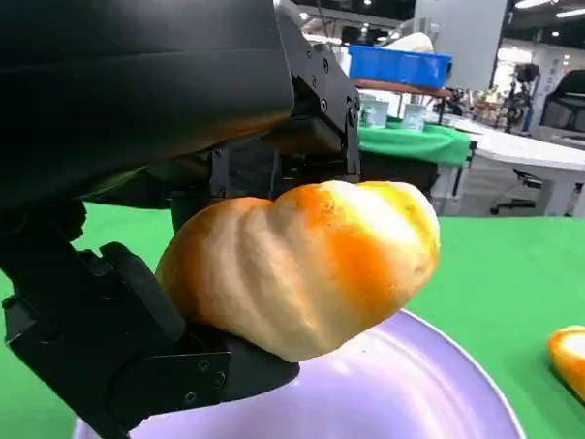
1. Can you tell how far the point at (543, 189) is from the camera? Round it.
It's roughly 38 inches from the lens.
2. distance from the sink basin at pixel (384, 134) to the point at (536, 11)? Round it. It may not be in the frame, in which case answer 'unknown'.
unknown
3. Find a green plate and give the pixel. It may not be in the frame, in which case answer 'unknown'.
unknown
4. Report the depth value at the plate at pixel (392, 406). Round it. It may not be in the frame, in which case answer 'unknown'.
Estimated at 8 inches.
